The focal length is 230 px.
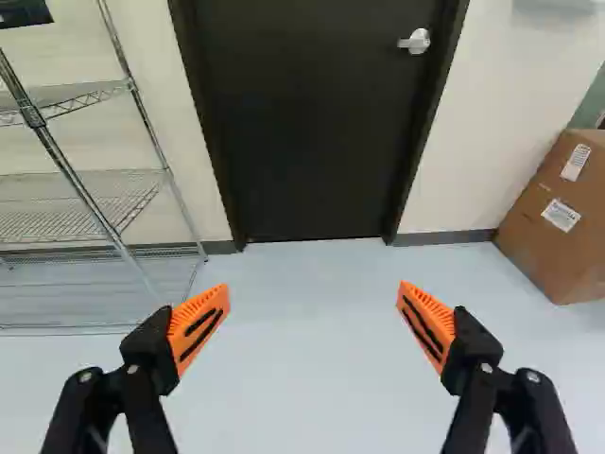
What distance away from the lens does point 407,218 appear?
130.1cm

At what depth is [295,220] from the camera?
4.353 ft

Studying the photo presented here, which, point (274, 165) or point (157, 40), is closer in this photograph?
point (157, 40)

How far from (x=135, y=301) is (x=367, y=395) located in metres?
1.22

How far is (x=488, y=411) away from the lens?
8.6 cm

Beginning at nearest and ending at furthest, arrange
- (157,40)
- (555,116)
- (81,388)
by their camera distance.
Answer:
(81,388)
(157,40)
(555,116)

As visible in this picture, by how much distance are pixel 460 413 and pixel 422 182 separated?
1.25m

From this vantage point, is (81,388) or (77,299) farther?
(77,299)

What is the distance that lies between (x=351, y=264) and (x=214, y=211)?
836 millimetres

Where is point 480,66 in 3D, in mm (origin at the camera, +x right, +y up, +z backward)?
(659, 656, -847)

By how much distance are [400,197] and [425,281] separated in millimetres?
493

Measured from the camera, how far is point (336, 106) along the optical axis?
96.1 cm

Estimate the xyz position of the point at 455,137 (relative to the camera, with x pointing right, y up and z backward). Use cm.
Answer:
(66.5, 45.3, -102.5)

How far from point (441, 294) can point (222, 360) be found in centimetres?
113.2

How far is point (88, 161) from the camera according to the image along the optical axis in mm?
949

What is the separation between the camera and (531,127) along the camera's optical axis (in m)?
1.00

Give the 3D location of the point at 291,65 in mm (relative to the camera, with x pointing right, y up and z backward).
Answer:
(-72, 654, -858)

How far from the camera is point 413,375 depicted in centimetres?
92.1

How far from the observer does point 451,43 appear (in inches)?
30.76

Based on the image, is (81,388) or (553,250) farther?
(553,250)

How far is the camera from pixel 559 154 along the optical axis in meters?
1.03

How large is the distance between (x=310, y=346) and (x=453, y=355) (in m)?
1.03

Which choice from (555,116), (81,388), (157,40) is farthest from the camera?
(555,116)
